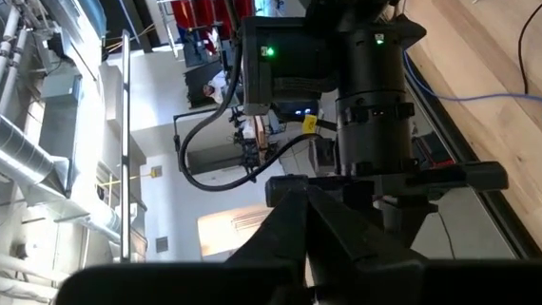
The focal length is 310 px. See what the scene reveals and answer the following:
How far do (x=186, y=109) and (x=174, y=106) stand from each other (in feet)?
0.63

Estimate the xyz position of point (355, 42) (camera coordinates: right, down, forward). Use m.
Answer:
(0.064, -0.084, 0.231)

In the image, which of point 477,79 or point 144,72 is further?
point 144,72

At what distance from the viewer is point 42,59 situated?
3.51 metres

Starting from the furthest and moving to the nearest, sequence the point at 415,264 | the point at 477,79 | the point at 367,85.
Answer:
the point at 477,79
the point at 367,85
the point at 415,264

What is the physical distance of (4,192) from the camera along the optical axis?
2755 millimetres

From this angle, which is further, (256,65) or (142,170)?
(142,170)

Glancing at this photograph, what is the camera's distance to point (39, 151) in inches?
103.13

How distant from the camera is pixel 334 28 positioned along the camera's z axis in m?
0.24

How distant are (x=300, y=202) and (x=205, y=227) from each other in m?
4.73

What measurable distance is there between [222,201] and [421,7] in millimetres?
4485

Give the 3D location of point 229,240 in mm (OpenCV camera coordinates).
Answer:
(-604, 1294, 4552)

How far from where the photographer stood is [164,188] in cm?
469.2

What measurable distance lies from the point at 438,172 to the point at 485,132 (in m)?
0.23

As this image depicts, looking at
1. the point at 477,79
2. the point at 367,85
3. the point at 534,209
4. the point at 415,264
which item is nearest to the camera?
the point at 415,264

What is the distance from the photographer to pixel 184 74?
486.5 centimetres

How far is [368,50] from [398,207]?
0.12 m

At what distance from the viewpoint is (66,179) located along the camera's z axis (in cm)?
290.9

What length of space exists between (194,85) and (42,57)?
189.1 centimetres

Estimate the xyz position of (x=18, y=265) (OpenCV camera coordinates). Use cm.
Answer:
(-207.8, 93.1, 259.5)

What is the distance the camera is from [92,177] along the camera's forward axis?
340.0 cm

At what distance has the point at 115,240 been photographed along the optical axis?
3796mm

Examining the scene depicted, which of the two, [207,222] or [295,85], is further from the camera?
[207,222]
